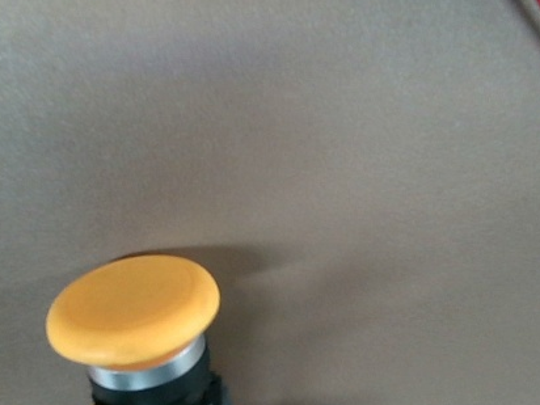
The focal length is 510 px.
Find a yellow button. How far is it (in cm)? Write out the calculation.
Location: (138, 308)
Opposite edges: (49, 312), (216, 312)
Size in pixels = 216 − 49 = 167 px
Physical size ≈ 3.6 cm
Distance from the camera = focal length × physical size ÷ size in pixels = 510 × 3.6 ÷ 167 = 11.0 cm
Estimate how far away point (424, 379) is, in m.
0.145
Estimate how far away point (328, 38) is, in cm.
10.7
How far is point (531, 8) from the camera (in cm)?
10.3
